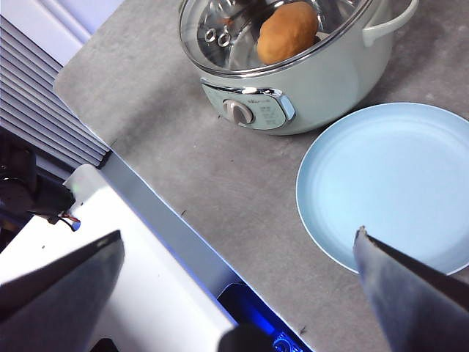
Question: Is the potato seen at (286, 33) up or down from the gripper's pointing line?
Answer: up

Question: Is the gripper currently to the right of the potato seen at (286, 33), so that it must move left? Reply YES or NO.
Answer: NO

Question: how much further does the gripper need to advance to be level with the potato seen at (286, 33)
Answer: 303 millimetres

